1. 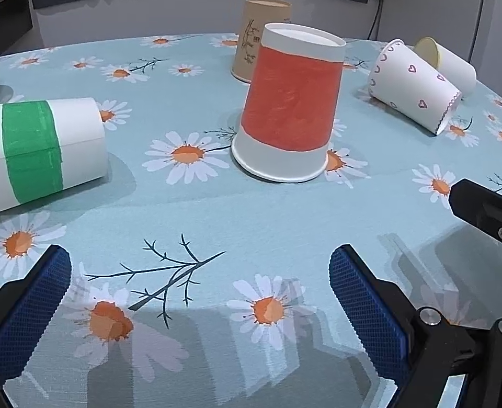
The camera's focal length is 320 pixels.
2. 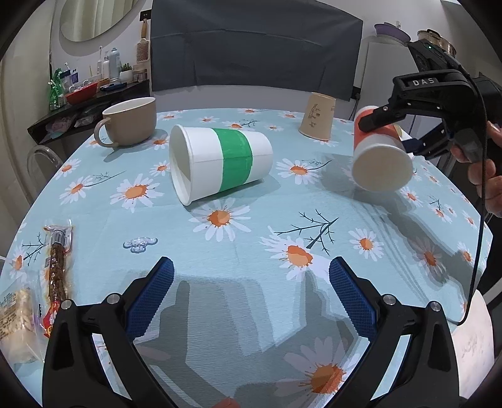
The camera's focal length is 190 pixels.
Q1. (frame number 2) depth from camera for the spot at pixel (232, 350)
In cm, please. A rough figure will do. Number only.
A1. 9

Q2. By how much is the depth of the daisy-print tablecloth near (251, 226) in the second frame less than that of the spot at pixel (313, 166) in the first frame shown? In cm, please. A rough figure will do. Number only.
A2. 5

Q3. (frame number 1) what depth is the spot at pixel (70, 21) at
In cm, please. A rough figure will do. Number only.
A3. 76

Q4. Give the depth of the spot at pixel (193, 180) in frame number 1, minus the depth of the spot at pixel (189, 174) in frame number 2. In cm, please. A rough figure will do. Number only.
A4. 7

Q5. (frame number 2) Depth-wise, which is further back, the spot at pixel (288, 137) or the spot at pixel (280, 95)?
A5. spot at pixel (280, 95)

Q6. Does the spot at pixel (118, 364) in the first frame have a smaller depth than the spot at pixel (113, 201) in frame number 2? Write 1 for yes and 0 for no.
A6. 1

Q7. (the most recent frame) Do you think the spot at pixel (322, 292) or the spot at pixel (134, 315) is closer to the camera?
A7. spot at pixel (134, 315)

